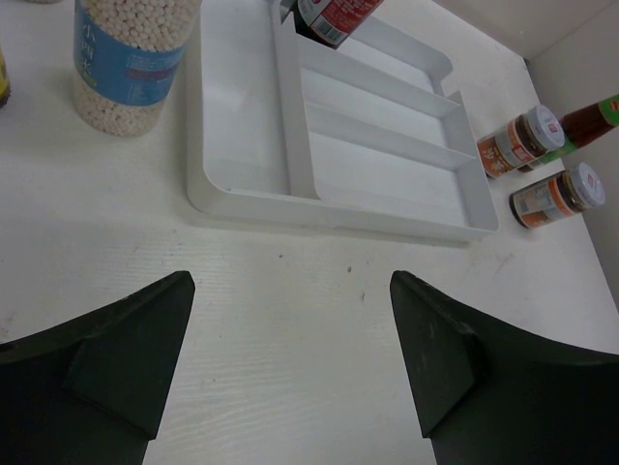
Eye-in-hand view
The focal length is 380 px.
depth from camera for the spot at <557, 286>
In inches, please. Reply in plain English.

In this image, the depth of the spot at <557, 286> is roughly 21.4 inches.

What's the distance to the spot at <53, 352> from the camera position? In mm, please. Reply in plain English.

Relative to the camera, the spot at <53, 352> sits at a depth of 72 millimetres.

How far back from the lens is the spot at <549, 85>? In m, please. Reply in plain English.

Seen from the camera, the spot at <549, 85> lies at a depth of 0.809 metres.

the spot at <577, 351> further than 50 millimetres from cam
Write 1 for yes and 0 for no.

1

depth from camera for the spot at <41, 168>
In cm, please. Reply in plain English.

The spot at <41, 168> lies at roughly 23.8 centimetres from the camera.

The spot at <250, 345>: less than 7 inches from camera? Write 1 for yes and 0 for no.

0

